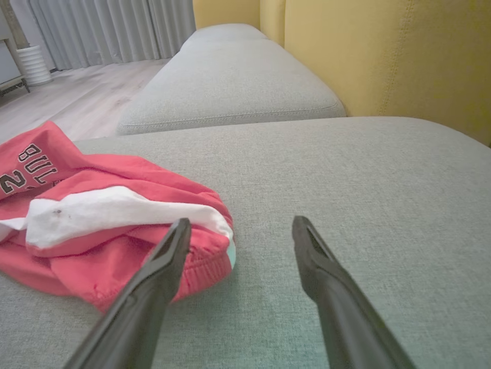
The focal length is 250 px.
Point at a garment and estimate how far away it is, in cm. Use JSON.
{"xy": [74, 211], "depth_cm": 15.6}
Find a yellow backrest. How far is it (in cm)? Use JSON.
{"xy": [427, 59], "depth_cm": 43.9}
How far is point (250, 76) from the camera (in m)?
0.664
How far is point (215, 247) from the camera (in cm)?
14.0
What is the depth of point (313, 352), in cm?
14.2
